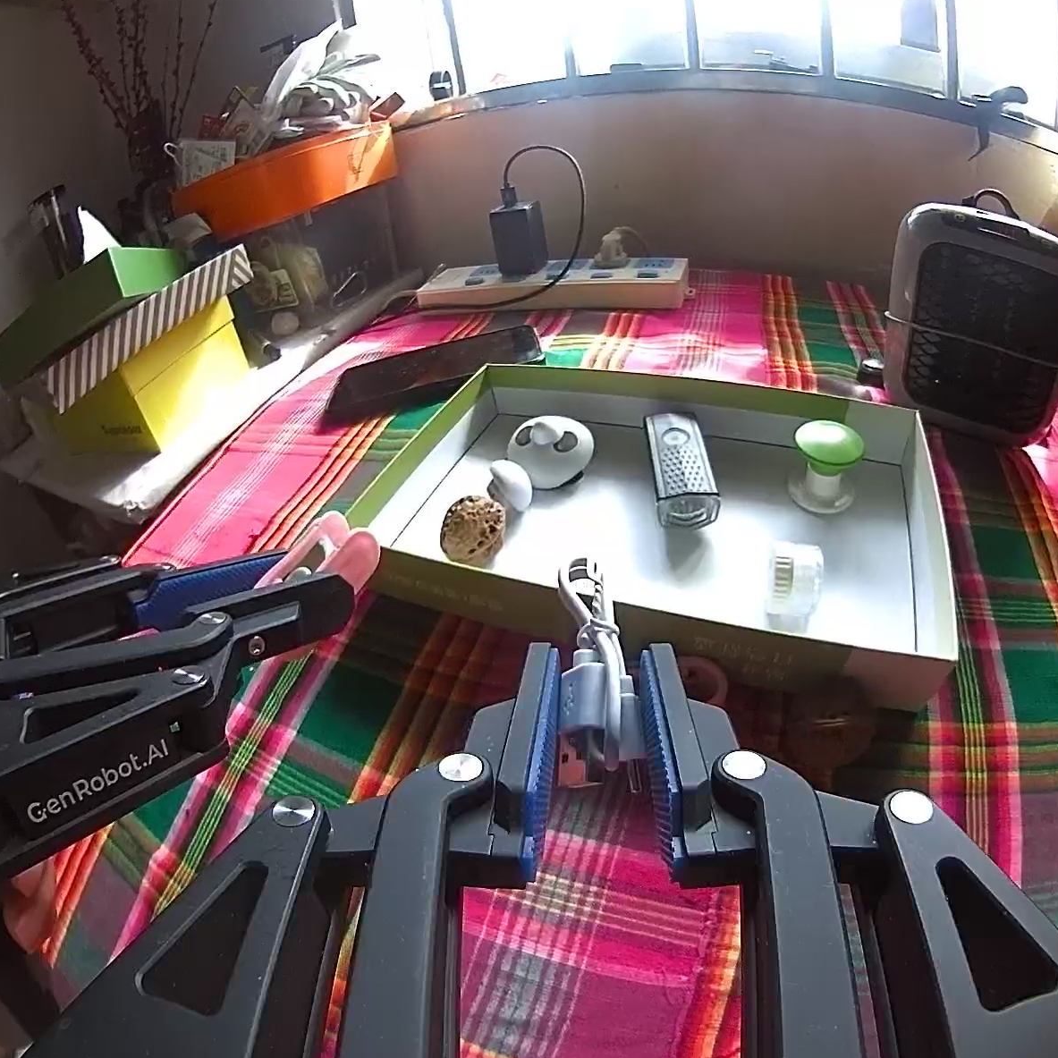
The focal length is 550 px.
Q1. As a shutter curtain closes across the frame starting from the left, which is hidden last, the walnut or the green-topped knob?
A1. the green-topped knob

Q2. If the camera pans right, will the small white cylinder at [793, 574] drift toward the middle of the frame?
A2. yes

Q3. Were the two exactly the same model, which would appear tinier in this gripper's view, the walnut or the brown nut at [832, 727]?
A3. the walnut

Q4. If the goal is to get the small white cylinder at [793, 574] nearer the photo's vertical midline, should I tap its left or right side?
A4. right

Q5. The green-topped knob lands on which side, right or left, if the image is flipped top-to-bottom?
A5. right

Q6. Suppose the wrist-camera picture is spun 180 degrees. Of the brown nut at [832, 727] or the green-topped knob, which ends up closer to the image's top?
A6. the brown nut

